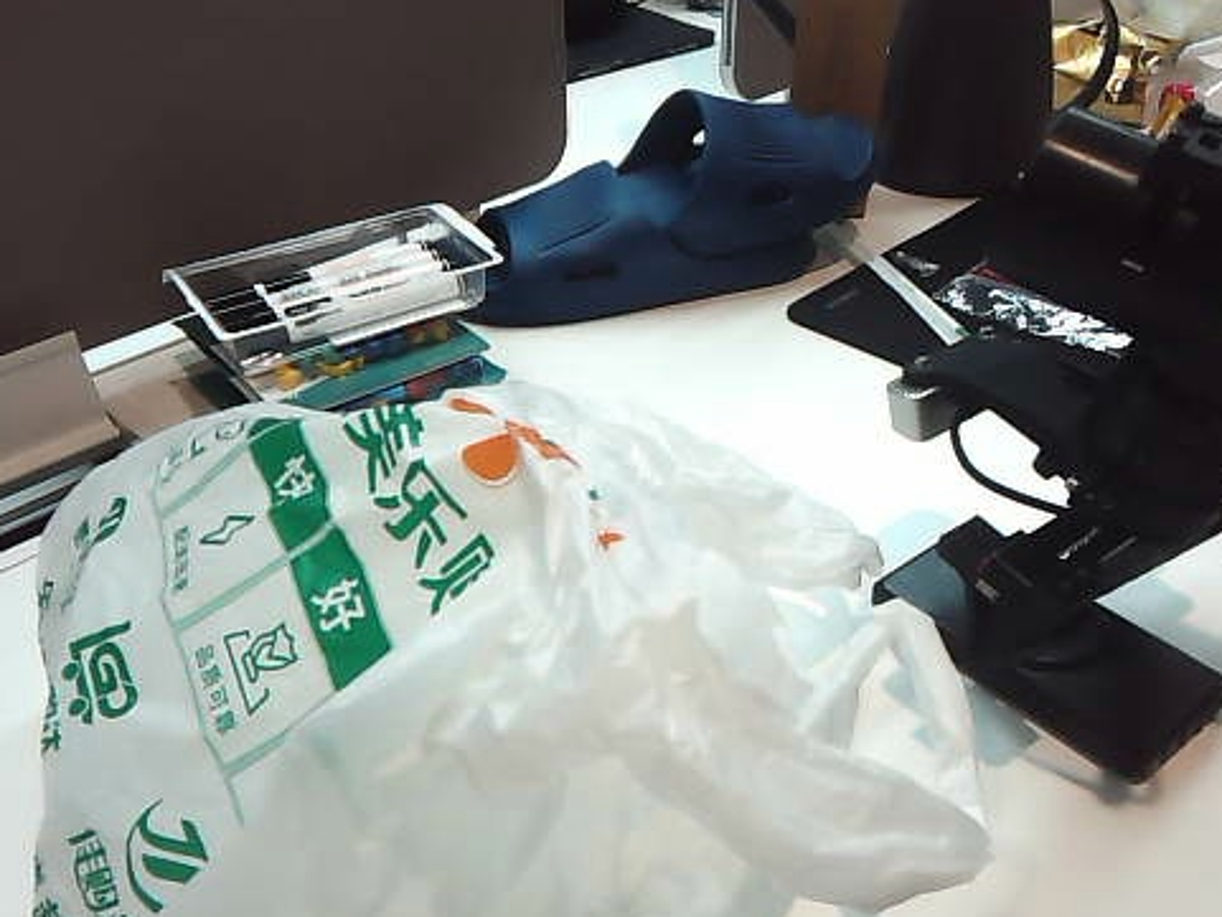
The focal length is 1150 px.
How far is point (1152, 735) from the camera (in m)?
0.46
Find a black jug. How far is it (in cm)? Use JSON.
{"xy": [971, 54], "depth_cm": 87.2}
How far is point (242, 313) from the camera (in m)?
0.65
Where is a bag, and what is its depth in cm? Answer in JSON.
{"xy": [496, 666], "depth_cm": 26.9}
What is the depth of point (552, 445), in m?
0.31
